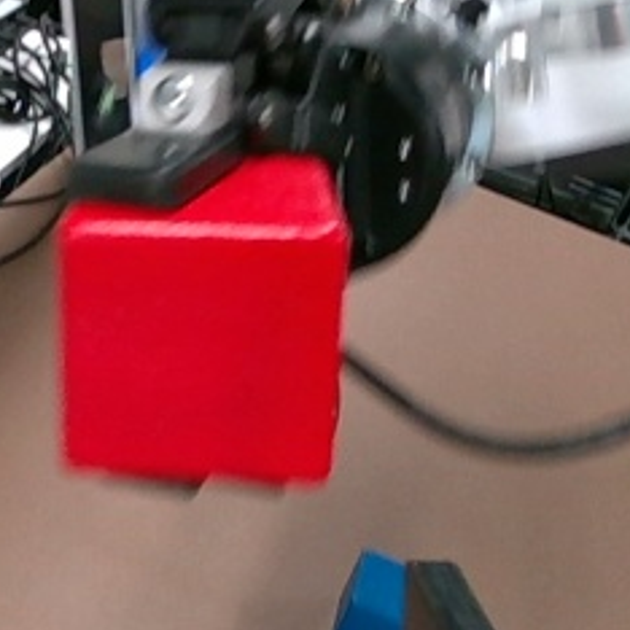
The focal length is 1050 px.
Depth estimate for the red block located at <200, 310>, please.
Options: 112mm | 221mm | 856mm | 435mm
221mm
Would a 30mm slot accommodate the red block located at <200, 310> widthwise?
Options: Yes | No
No
